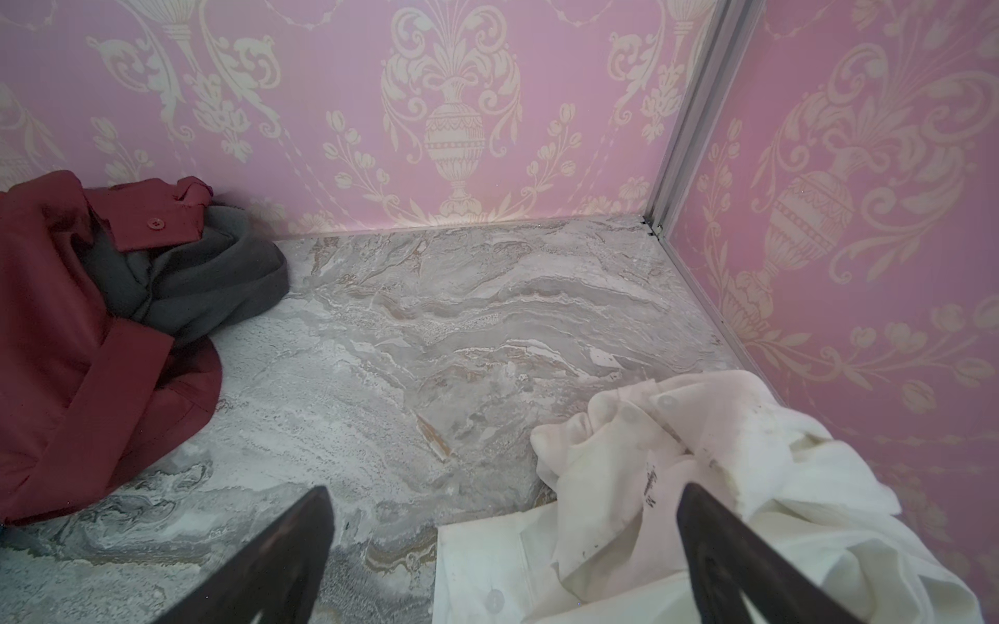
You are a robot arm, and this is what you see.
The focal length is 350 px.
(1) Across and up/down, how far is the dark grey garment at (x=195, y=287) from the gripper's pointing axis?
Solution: left by 29.9 cm, then down by 5.5 cm
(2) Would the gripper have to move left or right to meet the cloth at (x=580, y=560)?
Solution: right
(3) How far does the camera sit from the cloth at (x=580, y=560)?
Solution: roughly 21.3 cm
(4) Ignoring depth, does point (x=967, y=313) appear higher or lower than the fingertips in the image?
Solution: higher
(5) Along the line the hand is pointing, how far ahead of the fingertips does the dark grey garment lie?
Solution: roughly 25.8 cm
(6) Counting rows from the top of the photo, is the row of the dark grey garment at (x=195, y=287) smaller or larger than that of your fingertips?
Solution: smaller
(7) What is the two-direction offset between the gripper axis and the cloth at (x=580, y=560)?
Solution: right by 5.0 cm, then down by 13.8 cm
